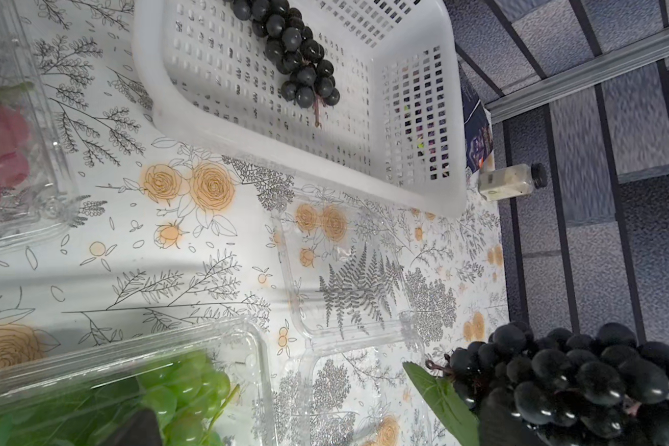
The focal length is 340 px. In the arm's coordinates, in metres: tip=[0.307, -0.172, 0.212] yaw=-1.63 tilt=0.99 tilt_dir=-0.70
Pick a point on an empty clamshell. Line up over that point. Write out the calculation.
Empty clamshell: pixel (349, 288)
Going straight down, the gripper lands at: (144, 371)
Error right in the picture ≈ 0.225 m
Error up in the picture ≈ 0.061 m
Picture right, in the arm's axes = (cos(yaw), sin(yaw)) = (cos(-1.63), sin(-1.63)) = (-0.059, -0.998)
Picture up, in the arm's axes = (-sin(yaw), cos(yaw)) = (0.998, -0.059)
Move = error right · picture right + error up · picture up = 0.225 · (-0.059, -0.998) + 0.061 · (0.998, -0.059) = (0.048, -0.228) m
Target = tip + move = (0.307, -0.172) + (0.048, -0.228) = (0.355, -0.400) m
Length of the move = √(0.048² + (-0.228)²) = 0.233 m
Lined up to begin with (within 0.02 m)? 0.233 ≥ 0.02, so no
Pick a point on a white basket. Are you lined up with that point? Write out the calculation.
White basket: pixel (419, 81)
Going straight down, the gripper lands at: (144, 371)
Error right in the picture ≈ 0.280 m
Error up in the picture ≈ 0.301 m
Picture right, in the arm's axes = (cos(yaw), sin(yaw)) = (cos(-1.63), sin(-1.63)) = (-0.059, -0.998)
Picture up, in the arm's axes = (-sin(yaw), cos(yaw)) = (0.998, -0.059)
Move = error right · picture right + error up · picture up = 0.280 · (-0.059, -0.998) + 0.301 · (0.998, -0.059) = (0.284, -0.297) m
Target = tip + move = (0.307, -0.172) + (0.284, -0.297) = (0.591, -0.469) m
Length of the move = √(0.284² + (-0.297)²) = 0.411 m
Lined up (within 0.02 m)? 0.411 ≥ 0.02, so no
